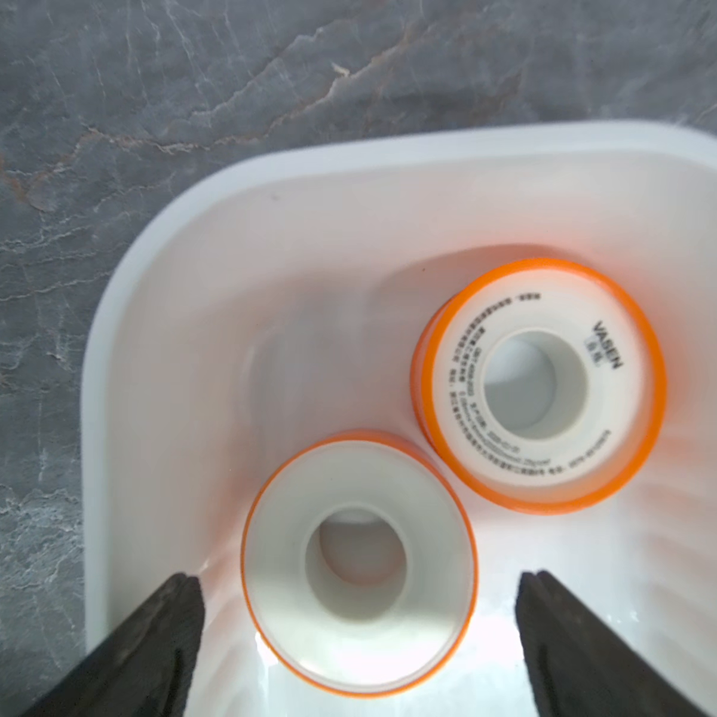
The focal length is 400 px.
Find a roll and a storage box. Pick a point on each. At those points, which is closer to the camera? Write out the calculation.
Roll: at (357, 484), depth ≈ 11.9 cm
Storage box: at (408, 155), depth ≈ 8.6 cm
Comparison: 8.6 < 11.9
Answer: storage box
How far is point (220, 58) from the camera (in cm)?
15.7
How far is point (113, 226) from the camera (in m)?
0.16
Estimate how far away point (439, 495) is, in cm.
11.6
